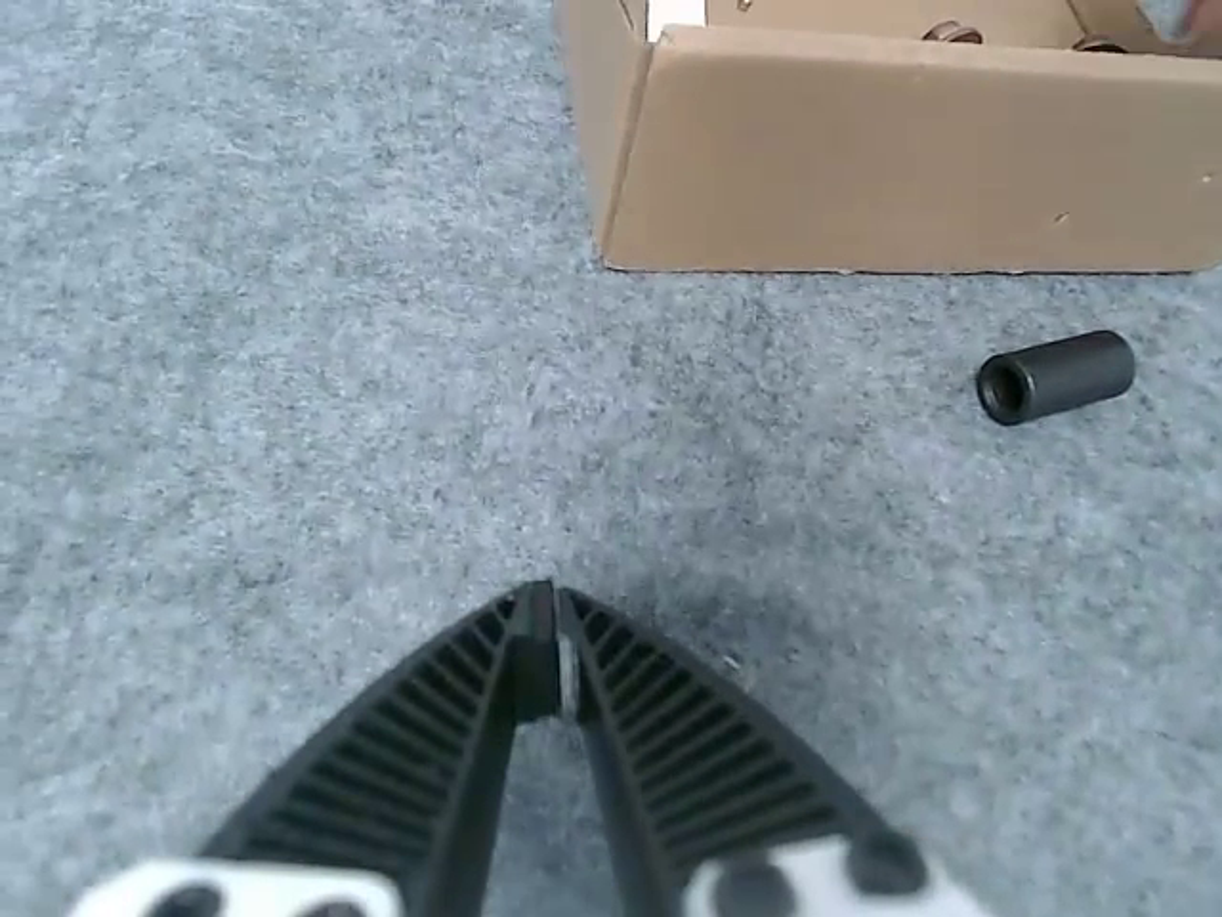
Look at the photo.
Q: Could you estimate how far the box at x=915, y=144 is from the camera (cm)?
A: Its depth is about 19.6 centimetres.
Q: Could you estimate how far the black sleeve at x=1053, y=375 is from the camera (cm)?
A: Its depth is about 21.1 centimetres.
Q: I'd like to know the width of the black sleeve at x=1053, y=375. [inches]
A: Maybe 0.7 inches.
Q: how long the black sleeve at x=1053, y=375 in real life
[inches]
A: My estimate is 1.6 inches.
